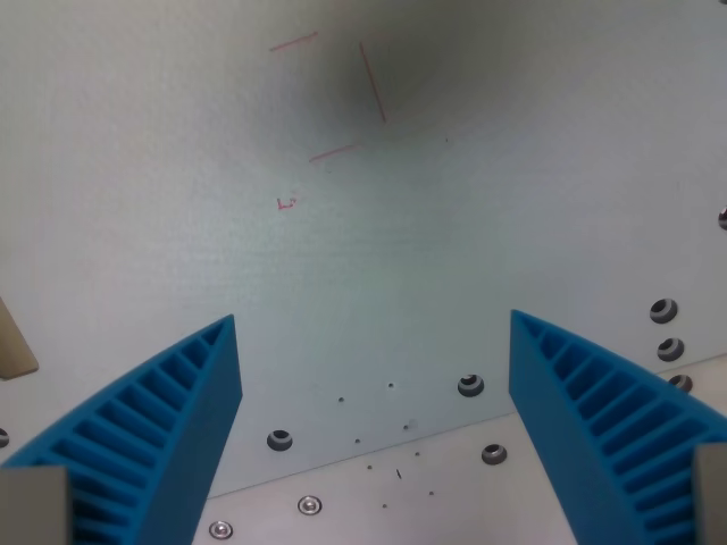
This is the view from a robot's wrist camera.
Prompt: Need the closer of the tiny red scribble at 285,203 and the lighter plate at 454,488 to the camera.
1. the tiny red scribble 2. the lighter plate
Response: 1

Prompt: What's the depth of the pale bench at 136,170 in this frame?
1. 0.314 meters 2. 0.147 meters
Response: 1

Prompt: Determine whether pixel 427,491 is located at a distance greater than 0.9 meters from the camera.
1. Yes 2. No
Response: 2

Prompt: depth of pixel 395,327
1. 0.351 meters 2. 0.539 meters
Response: 1

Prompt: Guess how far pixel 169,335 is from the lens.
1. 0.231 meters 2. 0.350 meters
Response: 2

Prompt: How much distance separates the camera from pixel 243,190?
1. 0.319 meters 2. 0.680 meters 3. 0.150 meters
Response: 1

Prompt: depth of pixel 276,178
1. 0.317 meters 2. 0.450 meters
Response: 1

